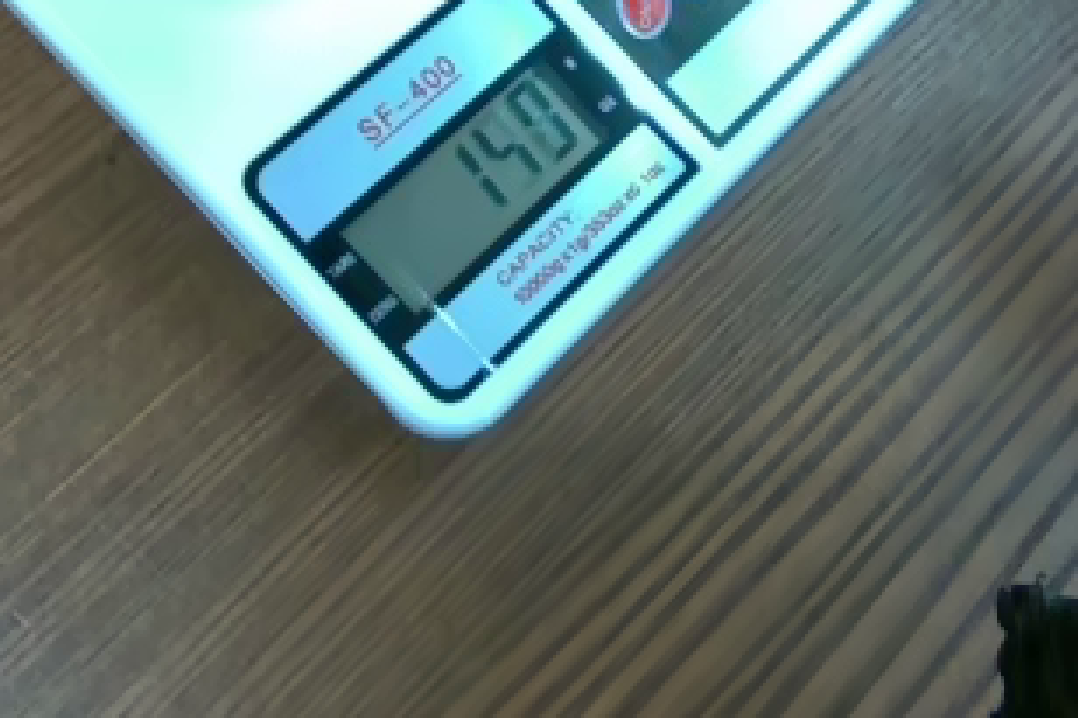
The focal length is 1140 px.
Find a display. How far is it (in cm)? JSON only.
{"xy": [509, 152], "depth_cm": 21.1}
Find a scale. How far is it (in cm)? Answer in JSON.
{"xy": [456, 29], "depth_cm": 21.3}
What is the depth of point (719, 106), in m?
0.222
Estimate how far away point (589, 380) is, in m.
0.221
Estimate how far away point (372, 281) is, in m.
0.200
